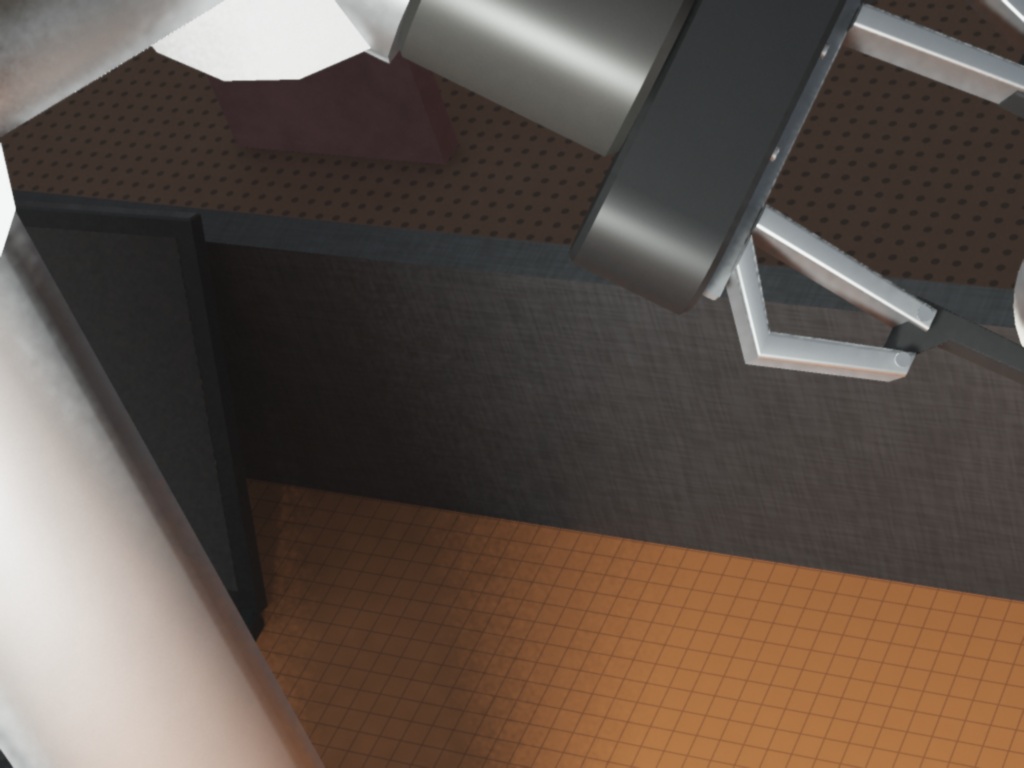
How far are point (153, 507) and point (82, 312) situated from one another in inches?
18.18

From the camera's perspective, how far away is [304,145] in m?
2.696

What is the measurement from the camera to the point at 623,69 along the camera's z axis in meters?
0.734

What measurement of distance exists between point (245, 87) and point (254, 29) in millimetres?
1949

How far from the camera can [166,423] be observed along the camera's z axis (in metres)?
1.132

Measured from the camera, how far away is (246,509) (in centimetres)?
113.9

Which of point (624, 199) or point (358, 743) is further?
point (358, 743)

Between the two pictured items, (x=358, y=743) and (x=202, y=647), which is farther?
(x=358, y=743)

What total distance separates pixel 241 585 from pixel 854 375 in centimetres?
45.5

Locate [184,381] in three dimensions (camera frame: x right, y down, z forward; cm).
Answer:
(-14.4, -0.1, 111.7)

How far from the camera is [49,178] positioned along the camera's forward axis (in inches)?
110.41

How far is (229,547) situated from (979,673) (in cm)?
33.9

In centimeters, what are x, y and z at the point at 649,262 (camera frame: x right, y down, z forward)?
(4.0, -3.5, 74.1)

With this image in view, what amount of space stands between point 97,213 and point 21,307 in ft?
1.593

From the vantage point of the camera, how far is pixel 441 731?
1.092m

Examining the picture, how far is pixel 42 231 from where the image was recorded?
3.669ft

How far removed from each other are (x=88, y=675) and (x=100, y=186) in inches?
84.02

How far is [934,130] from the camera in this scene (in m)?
2.462

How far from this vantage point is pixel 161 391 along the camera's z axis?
112.6 centimetres

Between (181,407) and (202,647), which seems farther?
(181,407)

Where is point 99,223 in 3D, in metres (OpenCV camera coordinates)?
(-0.179, -0.069, 1.102)
